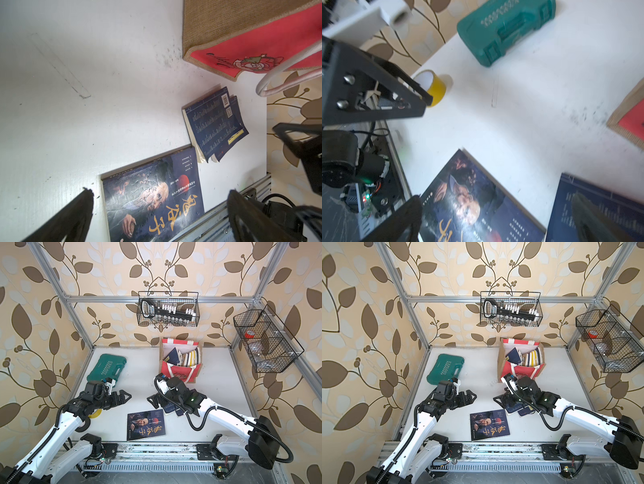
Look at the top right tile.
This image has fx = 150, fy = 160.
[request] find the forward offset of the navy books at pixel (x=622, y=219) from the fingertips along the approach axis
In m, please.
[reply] 0.058 metres
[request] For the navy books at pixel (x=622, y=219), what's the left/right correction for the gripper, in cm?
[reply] right 16.7 centimetres
